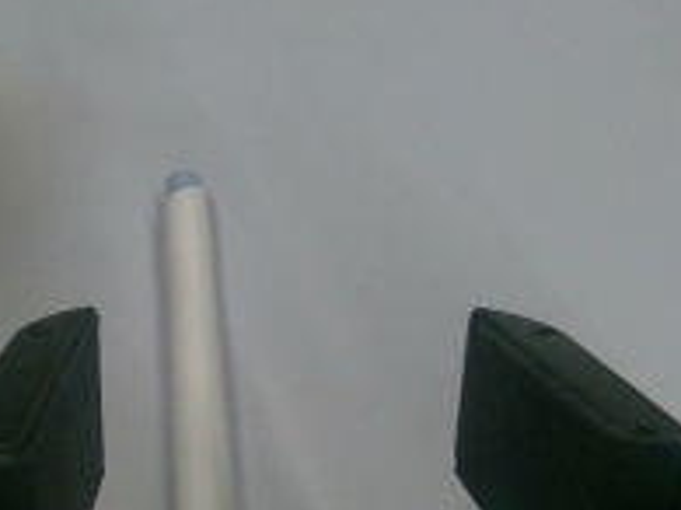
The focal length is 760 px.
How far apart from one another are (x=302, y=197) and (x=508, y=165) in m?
0.063

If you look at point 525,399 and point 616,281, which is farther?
point 616,281

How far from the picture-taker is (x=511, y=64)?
267mm

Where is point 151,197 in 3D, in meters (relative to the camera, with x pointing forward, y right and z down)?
(0.221, -0.056, -0.017)

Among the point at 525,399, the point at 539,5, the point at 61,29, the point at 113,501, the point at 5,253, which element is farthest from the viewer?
the point at 539,5

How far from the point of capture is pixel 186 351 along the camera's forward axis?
18.8cm

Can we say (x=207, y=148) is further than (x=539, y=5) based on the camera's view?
No

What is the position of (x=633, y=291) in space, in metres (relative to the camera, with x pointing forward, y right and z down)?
(0.221, 0.077, 0.011)

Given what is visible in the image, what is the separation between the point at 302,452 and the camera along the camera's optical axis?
0.601ft

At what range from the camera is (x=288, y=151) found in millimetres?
237

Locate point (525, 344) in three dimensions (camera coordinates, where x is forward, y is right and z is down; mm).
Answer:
(83, 19, 9)

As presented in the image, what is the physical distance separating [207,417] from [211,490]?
19mm

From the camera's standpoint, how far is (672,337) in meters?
0.215

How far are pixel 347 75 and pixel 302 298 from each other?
87 millimetres

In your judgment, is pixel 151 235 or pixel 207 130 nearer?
pixel 151 235

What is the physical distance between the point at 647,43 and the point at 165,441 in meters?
0.207

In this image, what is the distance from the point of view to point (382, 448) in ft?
0.612

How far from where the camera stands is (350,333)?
20.3 centimetres

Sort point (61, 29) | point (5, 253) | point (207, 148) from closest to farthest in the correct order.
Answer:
point (5, 253)
point (207, 148)
point (61, 29)

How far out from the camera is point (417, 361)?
0.661 feet

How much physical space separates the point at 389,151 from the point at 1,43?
136mm

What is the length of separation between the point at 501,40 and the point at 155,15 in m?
0.117

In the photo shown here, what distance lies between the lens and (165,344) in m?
0.195
